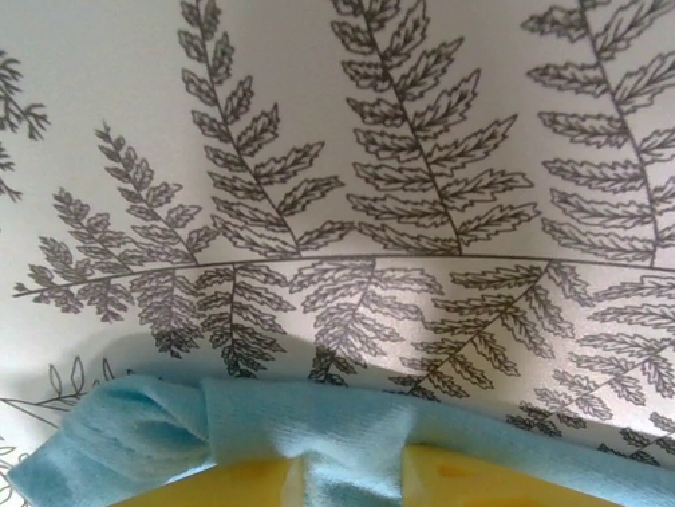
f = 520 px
Estimate the distance from the camera to the spot at 164,275.
about 0.075 m
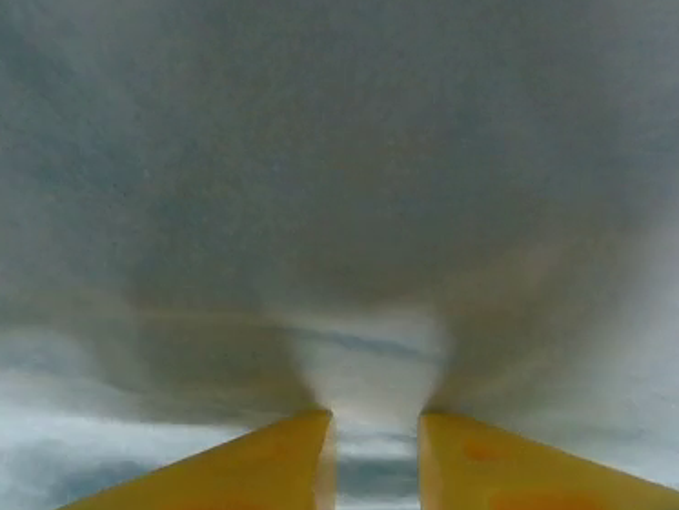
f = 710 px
Estimate the distance from the camera to the spot at 577,452.
about 0.104 m
